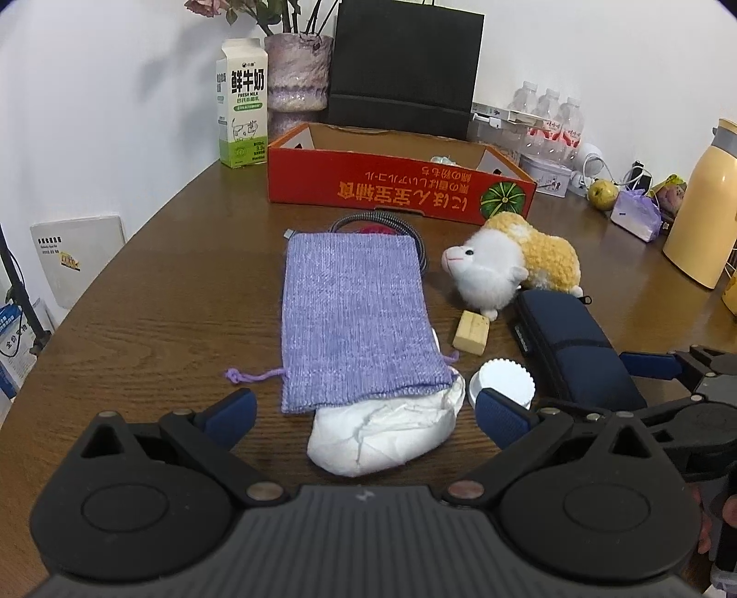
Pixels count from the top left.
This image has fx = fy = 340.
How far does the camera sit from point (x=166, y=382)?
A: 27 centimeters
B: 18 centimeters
B
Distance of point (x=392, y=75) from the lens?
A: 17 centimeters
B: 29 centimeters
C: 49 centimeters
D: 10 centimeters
C
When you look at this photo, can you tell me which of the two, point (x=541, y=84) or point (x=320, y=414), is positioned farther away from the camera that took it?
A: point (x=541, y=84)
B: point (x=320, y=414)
A
